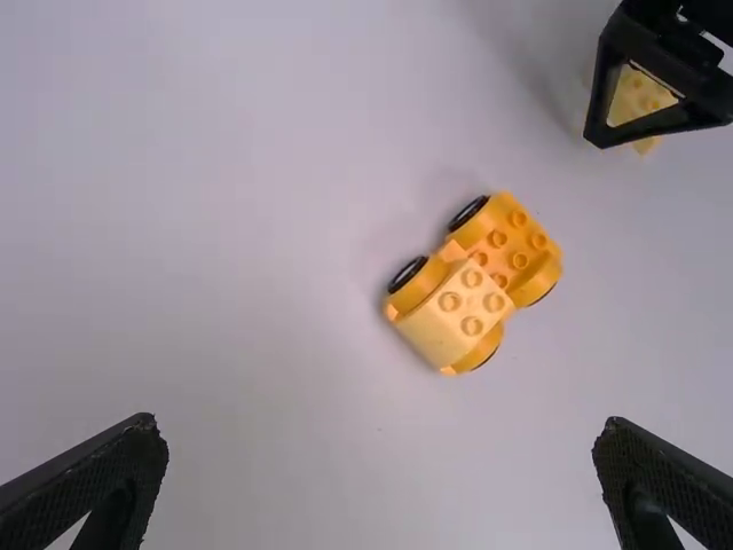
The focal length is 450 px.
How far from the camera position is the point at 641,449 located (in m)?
0.080

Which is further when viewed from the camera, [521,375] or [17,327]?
[521,375]

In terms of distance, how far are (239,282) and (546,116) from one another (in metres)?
0.205

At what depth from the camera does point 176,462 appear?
0.221 m

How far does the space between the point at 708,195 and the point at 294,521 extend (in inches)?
12.65

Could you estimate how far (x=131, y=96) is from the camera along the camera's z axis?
0.226 m

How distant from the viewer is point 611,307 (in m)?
0.272

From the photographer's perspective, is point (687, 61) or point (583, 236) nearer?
point (687, 61)

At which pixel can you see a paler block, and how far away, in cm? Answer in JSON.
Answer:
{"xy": [457, 314], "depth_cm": 21.2}

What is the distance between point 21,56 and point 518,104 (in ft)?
0.866

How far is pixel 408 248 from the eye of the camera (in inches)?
9.83

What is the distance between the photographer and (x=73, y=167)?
219 millimetres

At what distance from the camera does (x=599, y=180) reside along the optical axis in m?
0.274

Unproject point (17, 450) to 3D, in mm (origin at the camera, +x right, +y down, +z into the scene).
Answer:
(-168, 80, 208)

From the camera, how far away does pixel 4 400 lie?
0.682 feet

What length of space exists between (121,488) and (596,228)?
10.73 inches

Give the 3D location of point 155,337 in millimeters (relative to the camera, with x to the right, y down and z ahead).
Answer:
(-110, 29, 222)
